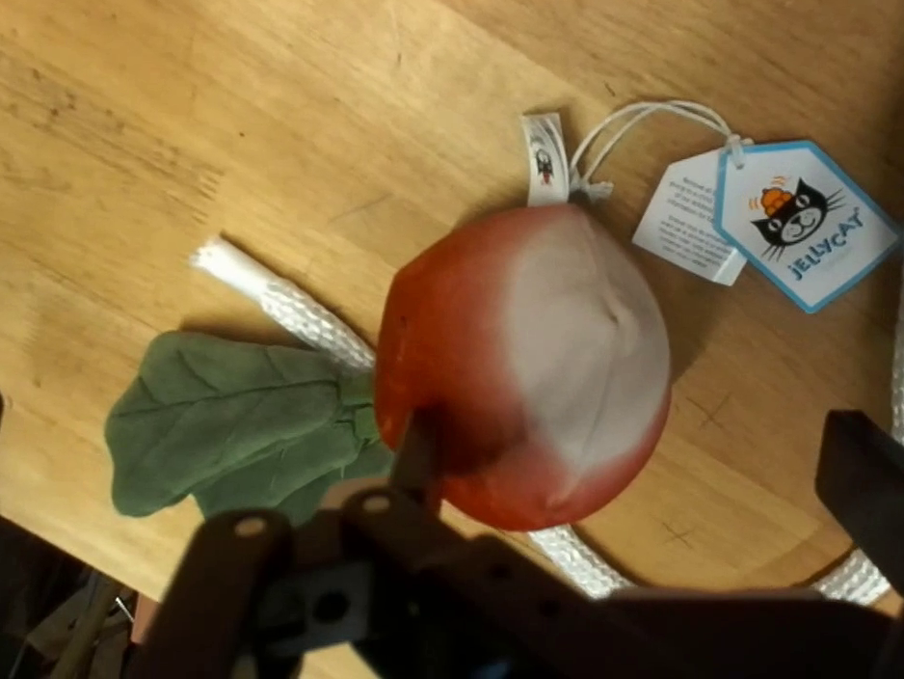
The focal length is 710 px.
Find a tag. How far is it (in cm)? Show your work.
Pixel: (811, 231)
Opposite edges: (744, 164), (859, 279)
Size in pixels = √((859 - 744)² + (279 - 164)²) = 163 px
Actual size ≈ 4.5 cm
Depth = focal length × actual size / size in pixels = 710 × 4.5 / 163 = 19.6 cm
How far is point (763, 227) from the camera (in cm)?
19.1
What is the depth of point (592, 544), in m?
0.257
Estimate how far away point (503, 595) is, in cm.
8.6
